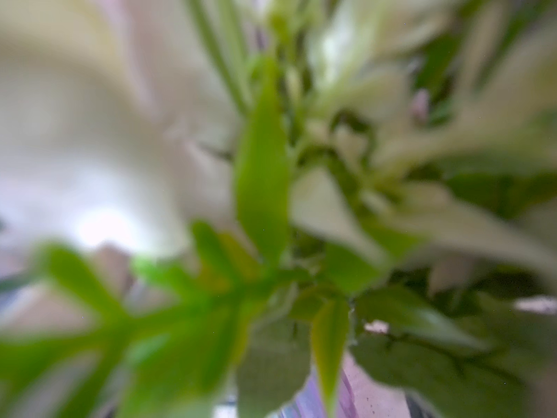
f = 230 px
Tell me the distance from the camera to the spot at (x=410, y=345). 8.6 cm
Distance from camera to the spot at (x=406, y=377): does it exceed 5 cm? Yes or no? yes
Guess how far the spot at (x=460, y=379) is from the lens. 7.1 cm
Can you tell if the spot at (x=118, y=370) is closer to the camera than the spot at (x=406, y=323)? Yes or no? yes
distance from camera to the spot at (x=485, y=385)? 7.2 cm
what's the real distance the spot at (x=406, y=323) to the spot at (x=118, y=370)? 10.0 cm
